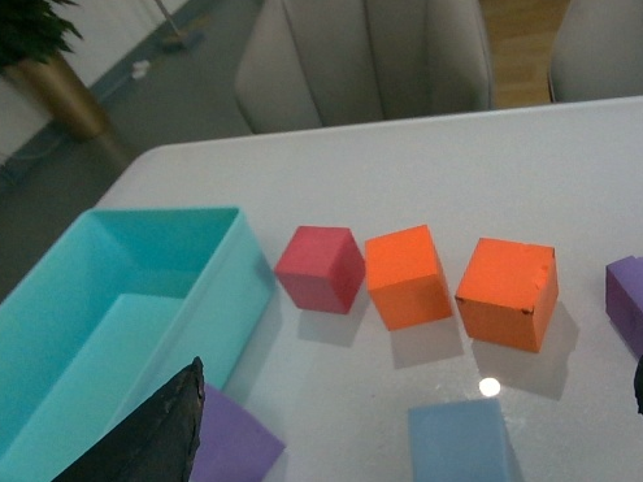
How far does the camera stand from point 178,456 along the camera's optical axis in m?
0.09

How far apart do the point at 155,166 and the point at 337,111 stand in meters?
0.34

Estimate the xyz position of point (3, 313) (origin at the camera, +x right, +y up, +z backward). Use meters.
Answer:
(-0.329, -0.076, -0.552)

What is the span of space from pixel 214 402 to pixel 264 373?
0.309 ft

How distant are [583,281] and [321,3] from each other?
0.68m

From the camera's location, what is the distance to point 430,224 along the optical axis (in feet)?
1.78

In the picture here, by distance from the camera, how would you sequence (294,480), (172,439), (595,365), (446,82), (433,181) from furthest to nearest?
(446,82)
(433,181)
(294,480)
(595,365)
(172,439)

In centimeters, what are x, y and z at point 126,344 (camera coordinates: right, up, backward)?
(-21.9, -11.7, -59.3)

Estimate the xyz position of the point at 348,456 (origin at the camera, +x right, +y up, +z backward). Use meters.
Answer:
(0.022, -0.170, -0.401)

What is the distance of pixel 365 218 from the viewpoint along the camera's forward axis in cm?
58.8

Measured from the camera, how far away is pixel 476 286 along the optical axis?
38.8cm

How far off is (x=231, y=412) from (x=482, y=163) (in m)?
0.38

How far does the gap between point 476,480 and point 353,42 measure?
79.4 centimetres

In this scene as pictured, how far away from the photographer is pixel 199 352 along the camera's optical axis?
45.6 centimetres

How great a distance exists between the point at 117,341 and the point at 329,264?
290 millimetres

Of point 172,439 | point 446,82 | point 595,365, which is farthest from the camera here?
point 446,82

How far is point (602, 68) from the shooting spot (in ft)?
2.17

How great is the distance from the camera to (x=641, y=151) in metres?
0.50

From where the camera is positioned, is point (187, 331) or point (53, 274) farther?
point (53, 274)

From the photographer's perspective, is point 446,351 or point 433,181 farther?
point 433,181

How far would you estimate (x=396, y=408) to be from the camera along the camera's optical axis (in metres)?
0.41

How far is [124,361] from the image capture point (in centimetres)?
57.5

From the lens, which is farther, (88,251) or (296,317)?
(88,251)
